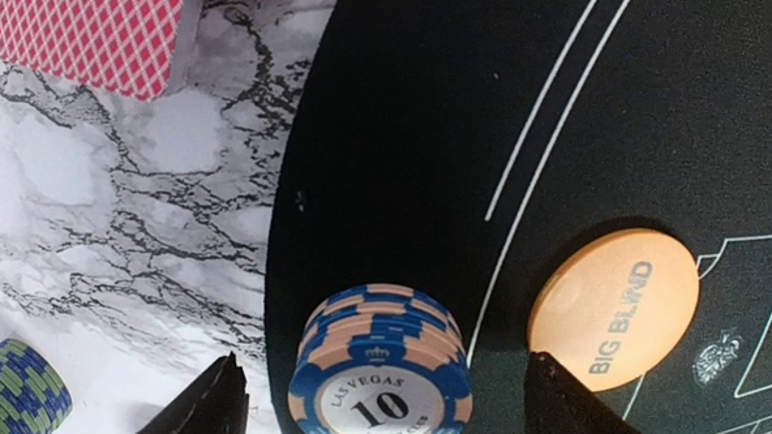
Could you estimate how far the orange Big Blind button is from the fingertips of the gripper?
(a) 12 centimeters
(b) 6 centimeters
Answer:
(b)
